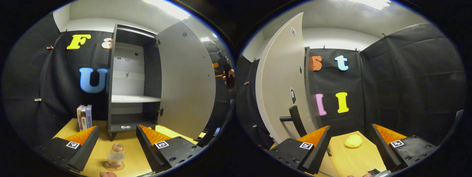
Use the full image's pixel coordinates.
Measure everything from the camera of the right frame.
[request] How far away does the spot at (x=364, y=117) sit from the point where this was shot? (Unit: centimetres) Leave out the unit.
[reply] 107.9
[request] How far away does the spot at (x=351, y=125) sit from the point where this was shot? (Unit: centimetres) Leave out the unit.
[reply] 100.3
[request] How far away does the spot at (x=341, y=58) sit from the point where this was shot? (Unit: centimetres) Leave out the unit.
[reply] 101.0
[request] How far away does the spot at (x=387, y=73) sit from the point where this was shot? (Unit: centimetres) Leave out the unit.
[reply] 70.7
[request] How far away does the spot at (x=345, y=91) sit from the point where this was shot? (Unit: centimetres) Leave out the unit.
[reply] 100.0
